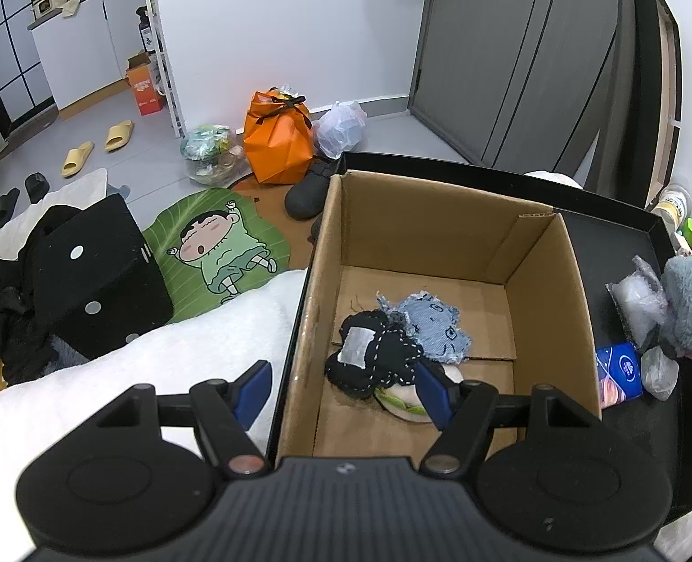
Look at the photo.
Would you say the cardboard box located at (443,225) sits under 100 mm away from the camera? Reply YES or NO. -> NO.
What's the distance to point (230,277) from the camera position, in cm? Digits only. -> 78.9
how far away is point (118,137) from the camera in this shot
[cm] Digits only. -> 110.1
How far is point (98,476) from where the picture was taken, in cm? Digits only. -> 4.4
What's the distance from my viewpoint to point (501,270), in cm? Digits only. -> 24.7
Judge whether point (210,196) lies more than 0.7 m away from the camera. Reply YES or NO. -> YES.
